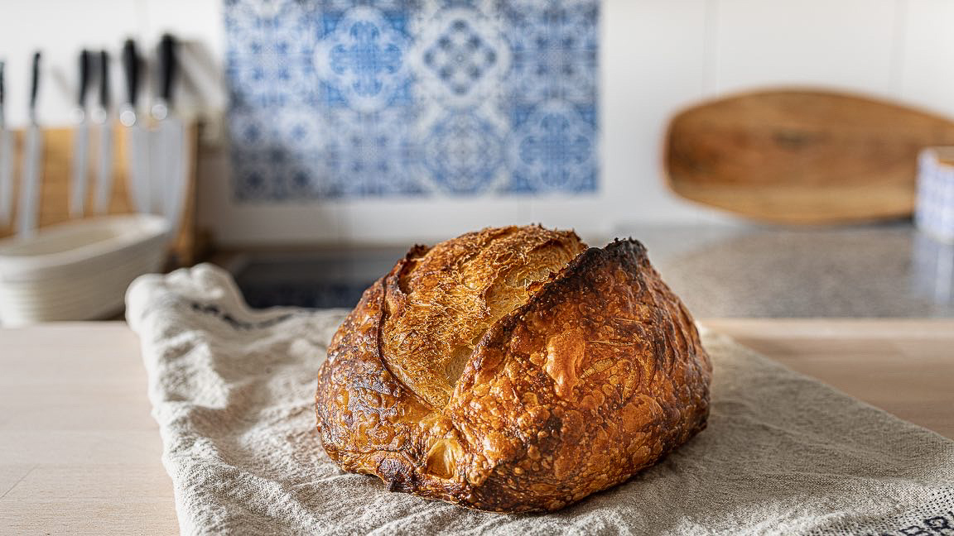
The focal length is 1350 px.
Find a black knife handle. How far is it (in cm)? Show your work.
Location: (167, 67)
Edge pixels: (167, 33), (167, 103)
Apparent span = 103 - 33 = 70 px
Physical span ≈ 11.0 cm
Depth = focal length · physical span / apparent span = 1350 · 11.0 / 70 = 212.1 cm
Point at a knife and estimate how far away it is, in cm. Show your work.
Location: (169, 141)
Edge pixels: (167, 33), (171, 237)
Apparent span = √((171 - 167)² + (237 - 33)²) = 204 px
Physical span ≈ 32.3 cm
Depth = focal length · physical span / apparent span = 1350 · 32.3 / 204 = 213.7 cm
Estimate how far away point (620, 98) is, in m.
2.196
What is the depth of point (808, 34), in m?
2.183
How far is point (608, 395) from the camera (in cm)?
121.4
